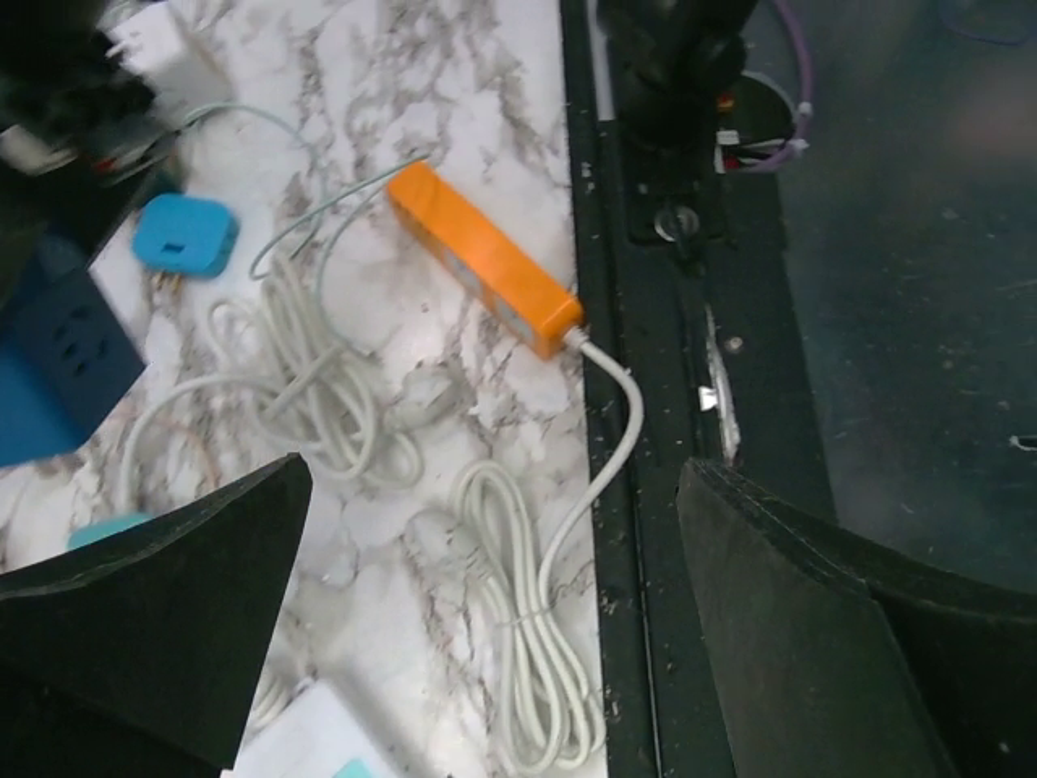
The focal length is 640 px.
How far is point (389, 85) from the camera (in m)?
0.507
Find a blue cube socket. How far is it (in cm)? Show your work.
Position in the image: (185, 235)
Edges: (137, 226), (231, 244)
Size in pixels = √((231 - 137)² + (244 - 226)²) = 96 px
Physical size ≈ 6.8 cm
Distance from the camera = focal length · physical size / size in pixels = 640 · 6.8 / 96 = 45.3 cm
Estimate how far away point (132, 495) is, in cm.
40.4
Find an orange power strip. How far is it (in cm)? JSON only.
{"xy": [535, 307], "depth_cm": 39.2}
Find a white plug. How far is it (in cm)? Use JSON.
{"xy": [156, 44], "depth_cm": 44.5}
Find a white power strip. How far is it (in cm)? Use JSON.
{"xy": [315, 741], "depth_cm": 33.5}
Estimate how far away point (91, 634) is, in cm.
7.5
